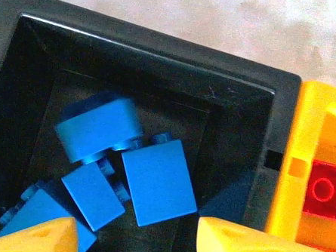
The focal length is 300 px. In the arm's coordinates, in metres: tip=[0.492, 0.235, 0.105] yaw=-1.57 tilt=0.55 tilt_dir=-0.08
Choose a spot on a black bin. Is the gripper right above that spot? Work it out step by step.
Black bin: pixel (143, 57)
Where the gripper would land: (131, 200)
Offset right in the picture ~ 0.004 m
Offset up in the picture ~ 0.062 m
Picture right, in the arm's axes = (cos(yaw), sin(yaw)) = (cos(-1.57), sin(-1.57)) = (0.001, -1.000)
Picture up, in the arm's axes = (-sin(yaw), cos(yaw)) = (1.000, 0.001)
Move = offset right * picture right + offset up * picture up = 0.004 * (0.001, -1.000) + 0.062 * (1.000, 0.001) = (0.062, -0.004) m
Target = tip + move = (0.492, 0.235) + (0.062, -0.004) = (0.554, 0.231) m
Length of the move = sqrt(0.062**2 + (-0.004)**2) = 0.062 m
Lined up (within 0.02 m)? 0.062 >= 0.02, so no
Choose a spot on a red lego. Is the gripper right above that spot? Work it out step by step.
Red lego: pixel (332, 191)
Where the gripper would land: (131, 200)
Offset right in the picture ~ 0.117 m
Offset up in the picture ~ 0.000 m
Picture right, in the arm's axes = (cos(yaw), sin(yaw)) = (cos(-1.57), sin(-1.57)) = (0.001, -1.000)
Picture up, in the arm's axes = (-sin(yaw), cos(yaw)) = (1.000, 0.001)
Move = offset right * picture right + offset up * picture up = 0.117 * (0.001, -1.000) + 0.000 * (1.000, 0.001) = (0.000, -0.117) m
Target = tip + move = (0.492, 0.235) + (0.000, -0.117) = (0.492, 0.118) m
Length of the move = sqrt(0.000**2 + (-0.117)**2) = 0.117 m
Lined up (within 0.02 m)? 0.117 >= 0.02, so no
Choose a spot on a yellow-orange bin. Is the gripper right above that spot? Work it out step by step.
Yellow-orange bin: pixel (317, 125)
Where the gripper would land: (131, 200)
Offset right in the picture ~ 0.070 m
Offset up in the picture ~ 0.034 m
Picture right, in the arm's axes = (cos(yaw), sin(yaw)) = (cos(-1.57), sin(-1.57)) = (0.001, -1.000)
Picture up, in the arm's axes = (-sin(yaw), cos(yaw)) = (1.000, 0.001)
Move = offset right * picture right + offset up * picture up = 0.070 * (0.001, -1.000) + 0.034 * (1.000, 0.001) = (0.034, -0.070) m
Target = tip + move = (0.492, 0.235) + (0.034, -0.070) = (0.526, 0.165) m
Length of the move = sqrt(0.034**2 + (-0.070)**2) = 0.078 m
Lined up (within 0.02 m)? 0.078 >= 0.02, so no
